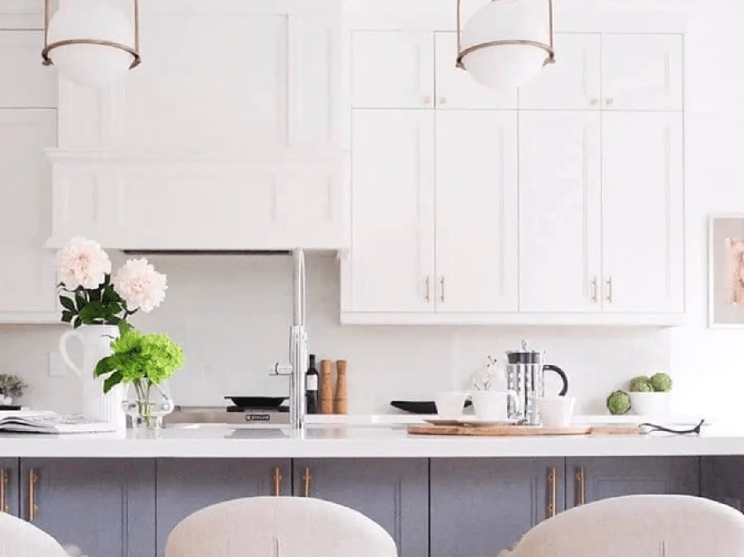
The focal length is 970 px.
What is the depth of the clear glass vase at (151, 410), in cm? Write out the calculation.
Endpoints: (123, 407), (174, 407)
Physical span ≈ 12.8 cm
Span in the image = 174 − 123 = 51 px
Depth = focal length × physical span / span in the image = 970 × 12.8 / 51 = 243.5 cm
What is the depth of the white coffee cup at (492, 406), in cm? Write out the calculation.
Endpoints: (472, 406), (509, 406)
Physical span ≈ 9.4 cm
Span in the image = 509 − 472 = 37 px
Depth = focal length × physical span / span in the image = 970 × 9.4 / 37 = 246.4 cm
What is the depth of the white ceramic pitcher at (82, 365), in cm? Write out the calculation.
Endpoints: (103, 324), (116, 430)
Physical span ≈ 26.8 cm
Span in the image = √((116 − 103)² + (430 − 324)²) = 107 px
Depth = focal length × physical span / span in the image = 970 × 26.8 / 107 = 243.0 cm
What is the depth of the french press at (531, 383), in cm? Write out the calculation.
Endpoints: (524, 342), (524, 425)
Physical span ≈ 21.4 cm
Span in the image = 425 − 342 = 83 px
Depth = focal length × physical span / span in the image = 970 × 21.4 / 83 = 250.1 cm
